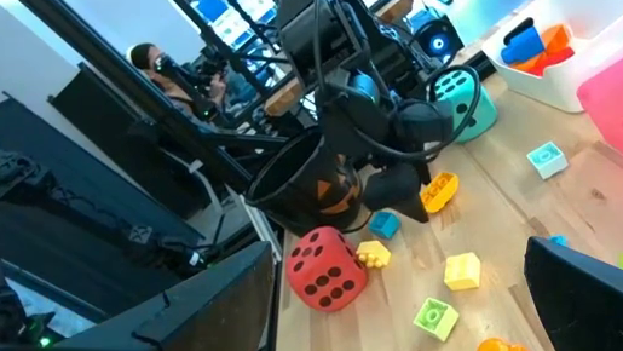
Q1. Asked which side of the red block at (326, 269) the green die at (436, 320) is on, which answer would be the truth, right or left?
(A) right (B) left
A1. (A)

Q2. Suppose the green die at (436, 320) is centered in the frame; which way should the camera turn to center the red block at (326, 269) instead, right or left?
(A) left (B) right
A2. (A)

